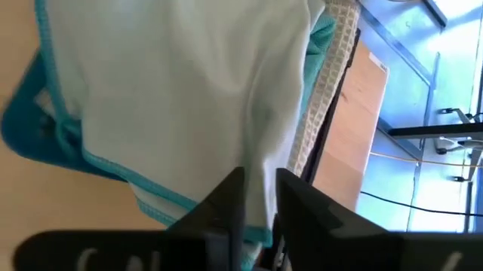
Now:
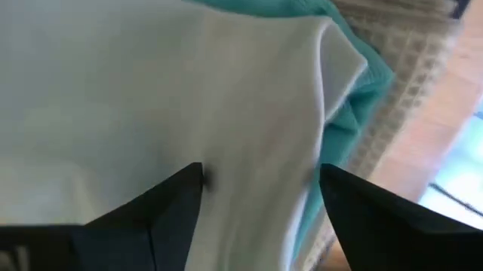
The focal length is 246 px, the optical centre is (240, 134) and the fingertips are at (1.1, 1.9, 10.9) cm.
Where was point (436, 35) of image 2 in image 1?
[351, 7]
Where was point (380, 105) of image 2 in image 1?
[330, 44]
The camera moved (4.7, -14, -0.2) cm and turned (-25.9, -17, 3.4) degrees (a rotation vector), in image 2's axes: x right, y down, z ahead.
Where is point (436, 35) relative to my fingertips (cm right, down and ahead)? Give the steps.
Match in image 1: (351, 7)
Lens distortion: small
Corrected for the turn = (351, 7) rotated by (25.9, 17, -3.4) degrees = (550, -302)
Parallax in y = -302 - 35 = -337 px
Pixels from centre = -302 - 134 = -436 px
Depth = (focal length × move down - pixels from centre × move ahead) / parallax = (246 × (-14) - (-436) × (-0.2)) / (-337) = (-3444 - 87.2) / (-337) = -3531.2 / (-337) = 10.5 cm
Right of the camera ≈ 8.5 cm
Down from the camera ≈ -4.3 cm
Offset = (right, down, depth) - fingertips = (8.5, -4.3, 10.5) - (1.1, 1.9, 10.9) = (7.4, -6.2, -0.4) cm
Would closing now pinch that exact spot? no
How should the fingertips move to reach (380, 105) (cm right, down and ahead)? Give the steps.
Match in image 1: (330, 44)
Lens distortion: small
Corrected for the turn = (330, 44) rotated by (25.9, 17, -3.4) degrees = (477, -182)
Parallax in y = -182 - 105 = -287 px
Pixels from centre = -182 - 134 = -316 px
Depth = (focal length × move down - pixels from centre × move ahead) / parallax = (246 × (-14) - (-316) × (-0.2)) / (-287) = (-3444 - 63.2) / (-287) = -3507.2 / (-287) = 12.2 cm
Right of the camera = (x - centre x) × depth / focal length = (380 - 240) × 12.2 / 246 = 6.9 cm
Down from the camera = (y - centre y) × depth / focal length = (105 - 134) × 12.2 / 246 = -1.4 cm
Offset = (right, down, depth) - fingertips = (6.9, -1.4, 12.2) - (1.1, 1.9, 10.9) = (5.8, -3.3, 1.3) cm
Would closing now pinch that exact spot? no
